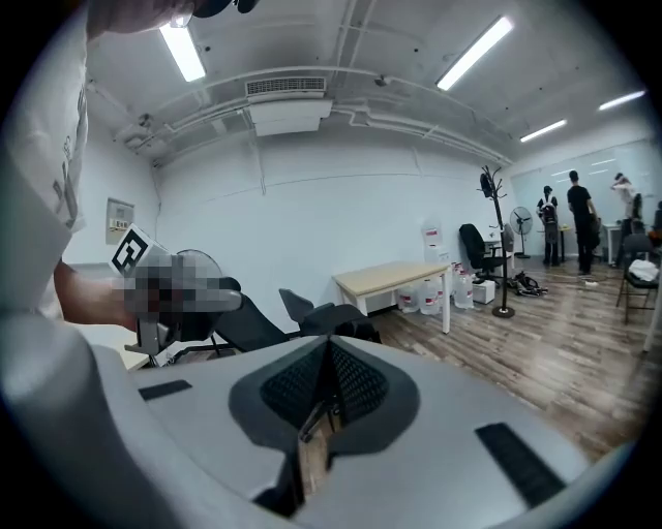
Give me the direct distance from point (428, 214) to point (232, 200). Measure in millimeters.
3150 mm
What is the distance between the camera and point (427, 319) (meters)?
1.791 m
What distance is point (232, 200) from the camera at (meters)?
1.891 m
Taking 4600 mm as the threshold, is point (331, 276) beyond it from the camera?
no
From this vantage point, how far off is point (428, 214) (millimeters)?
2438 mm
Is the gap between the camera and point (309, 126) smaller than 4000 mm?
yes
